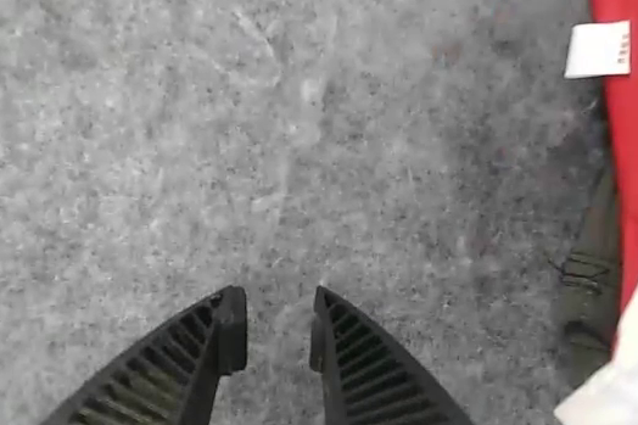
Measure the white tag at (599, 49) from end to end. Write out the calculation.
Actual size ≈ 1.5 cm
Endpoints: (569, 52), (630, 47)
Size in the image = √((630 − 569)² + (52 − 47)²) = 61 px
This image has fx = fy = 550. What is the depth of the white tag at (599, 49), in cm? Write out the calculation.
Distance from the camera = focal length × actual size / size in the image = 550 × 1.5 / 61 = 13.5 cm
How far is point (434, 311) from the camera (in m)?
0.139
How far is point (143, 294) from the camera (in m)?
0.129
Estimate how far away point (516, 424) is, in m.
0.141
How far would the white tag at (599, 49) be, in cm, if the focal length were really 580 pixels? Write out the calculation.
Distance from the camera = focal length × actual size / size in the image = 580 × 1.5 / 61 = 14.3 cm
